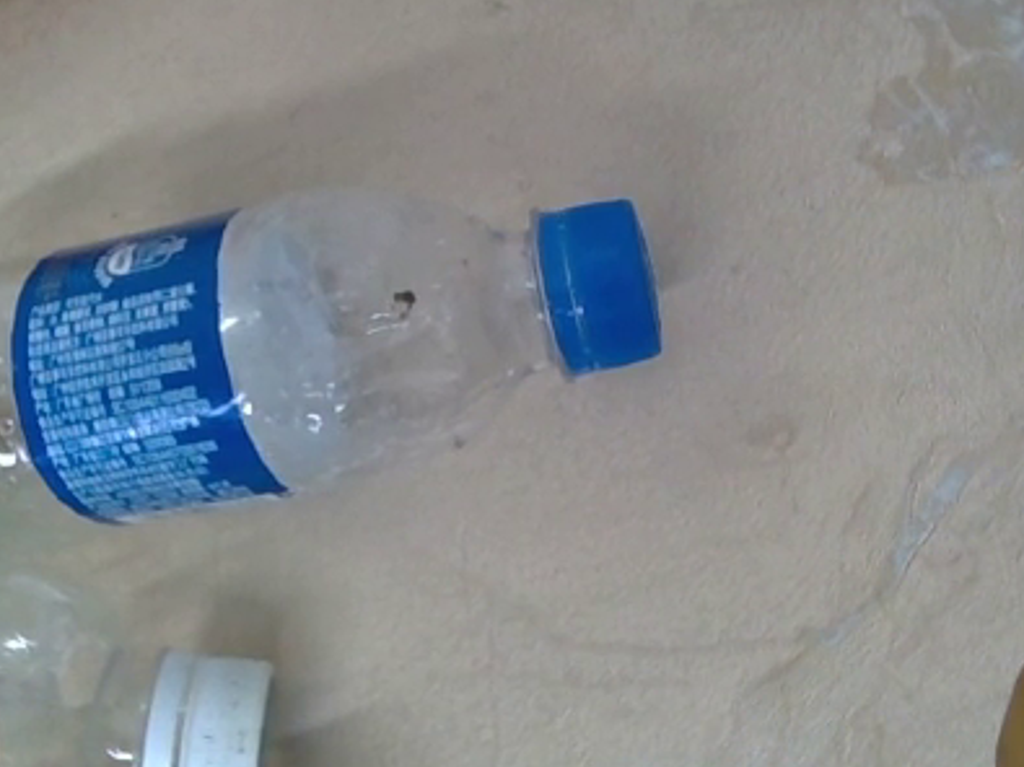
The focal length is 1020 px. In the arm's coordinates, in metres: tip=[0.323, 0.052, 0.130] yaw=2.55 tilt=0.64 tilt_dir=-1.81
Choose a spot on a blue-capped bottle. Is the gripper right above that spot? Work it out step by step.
Blue-capped bottle: at (294, 343)
Spot straight below the gripper: (644, 573)
Error right in the picture ≈ -0.052 m
Error up in the picture ≈ 0.042 m
Picture right, in the arm's axes = (cos(yaw), sin(yaw)) = (cos(2.55), sin(2.55)) = (-0.830, 0.558)
Picture up, in the arm's axes = (-sin(yaw), cos(yaw)) = (-0.558, -0.830)
Move = error right × picture right + error up × picture up = -0.052 × (-0.830, 0.558) + 0.042 × (-0.558, -0.830) = (0.020, -0.064) m
Goal = tip + move = (0.323, 0.052) + (0.020, -0.064) = (0.343, -0.012) m
Length of the move = √(0.020² + (-0.064)²) = 0.067 m
Lined up (within 0.02 m)? 0.067 ≥ 0.02, so no
